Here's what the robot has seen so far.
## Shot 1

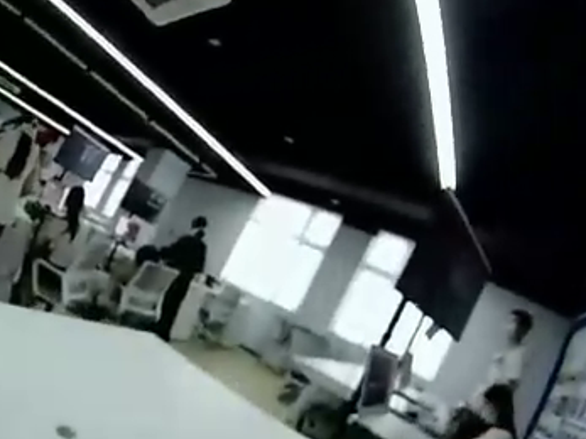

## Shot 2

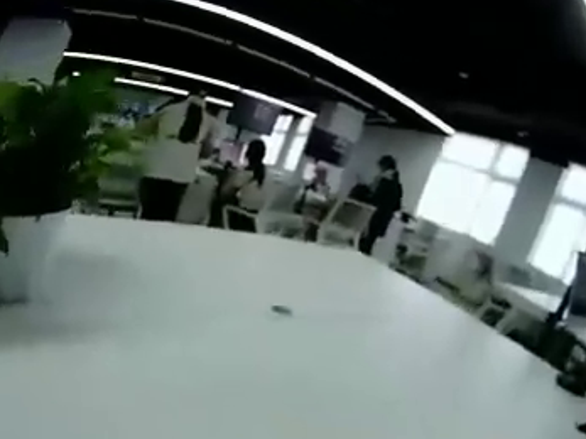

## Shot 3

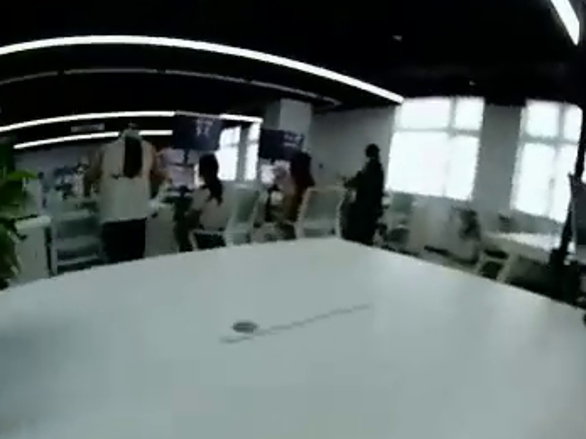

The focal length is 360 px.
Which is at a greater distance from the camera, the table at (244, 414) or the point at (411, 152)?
point at (411, 152)
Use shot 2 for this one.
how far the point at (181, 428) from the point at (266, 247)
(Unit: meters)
0.79
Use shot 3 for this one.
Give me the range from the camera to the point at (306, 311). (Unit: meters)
0.58
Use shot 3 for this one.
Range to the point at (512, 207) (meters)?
4.01
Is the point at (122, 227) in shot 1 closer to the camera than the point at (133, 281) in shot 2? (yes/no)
no
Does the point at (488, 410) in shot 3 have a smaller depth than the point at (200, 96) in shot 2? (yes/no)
yes
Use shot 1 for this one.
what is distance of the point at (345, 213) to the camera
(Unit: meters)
5.37
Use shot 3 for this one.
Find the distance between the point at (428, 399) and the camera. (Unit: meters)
0.32
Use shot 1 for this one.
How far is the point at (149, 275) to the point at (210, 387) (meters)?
2.22
